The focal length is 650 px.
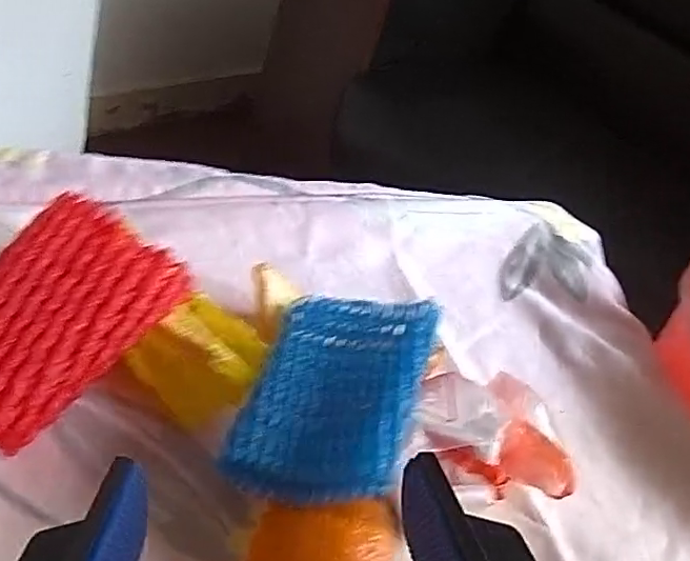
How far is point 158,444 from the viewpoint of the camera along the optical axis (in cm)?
20.5

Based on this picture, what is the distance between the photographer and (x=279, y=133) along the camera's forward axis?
102.1cm

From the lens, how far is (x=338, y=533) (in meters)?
0.176

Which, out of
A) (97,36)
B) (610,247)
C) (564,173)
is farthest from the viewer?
(97,36)

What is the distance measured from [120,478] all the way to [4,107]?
2.919ft

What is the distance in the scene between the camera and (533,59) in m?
1.143

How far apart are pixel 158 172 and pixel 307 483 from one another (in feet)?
0.594

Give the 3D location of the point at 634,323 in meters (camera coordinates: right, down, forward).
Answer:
(0.160, 0.022, 0.332)

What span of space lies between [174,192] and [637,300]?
0.584 metres

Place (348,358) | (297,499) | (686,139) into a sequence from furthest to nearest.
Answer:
(686,139) > (348,358) > (297,499)

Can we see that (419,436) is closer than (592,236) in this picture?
Yes

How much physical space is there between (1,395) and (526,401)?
0.583 feet

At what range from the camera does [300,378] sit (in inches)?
8.04

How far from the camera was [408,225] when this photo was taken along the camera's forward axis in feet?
1.093

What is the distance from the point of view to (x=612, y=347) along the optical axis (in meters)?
0.314

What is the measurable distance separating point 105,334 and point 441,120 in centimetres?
73.0

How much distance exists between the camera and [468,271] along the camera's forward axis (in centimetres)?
33.5

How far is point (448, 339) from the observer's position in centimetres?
29.2

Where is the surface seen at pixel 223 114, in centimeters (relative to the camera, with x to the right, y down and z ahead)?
(-27.0, -37.9, 142.2)

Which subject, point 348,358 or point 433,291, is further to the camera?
point 433,291

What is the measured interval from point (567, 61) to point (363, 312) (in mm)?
1055

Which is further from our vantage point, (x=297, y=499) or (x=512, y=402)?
(x=512, y=402)

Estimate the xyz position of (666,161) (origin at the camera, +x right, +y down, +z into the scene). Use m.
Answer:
(0.574, -0.213, 1.040)
